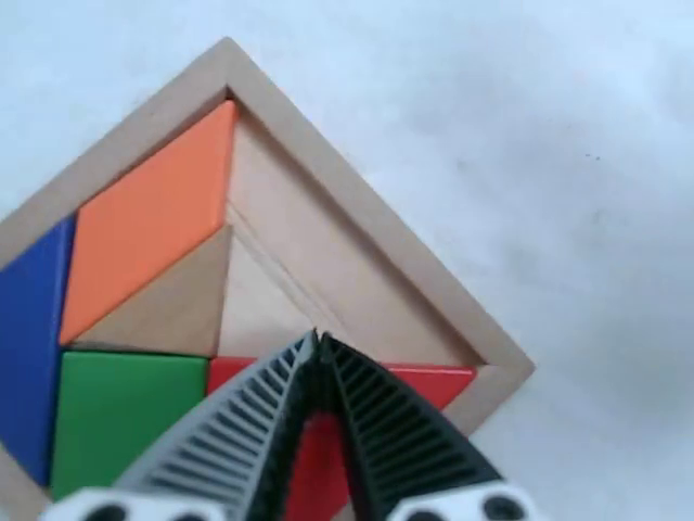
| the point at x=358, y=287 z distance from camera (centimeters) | 12.6 |
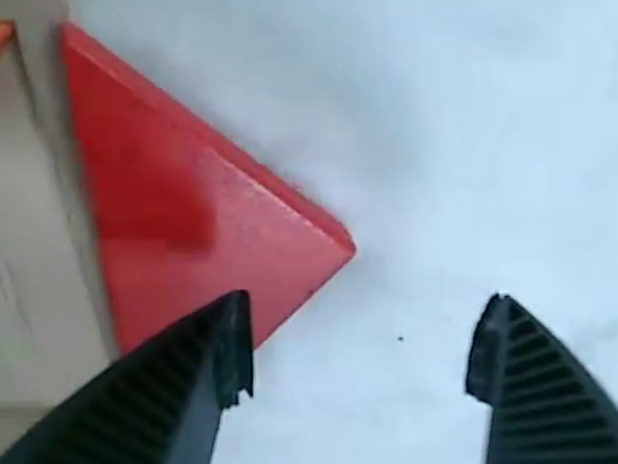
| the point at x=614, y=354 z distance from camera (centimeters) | 16.9 |
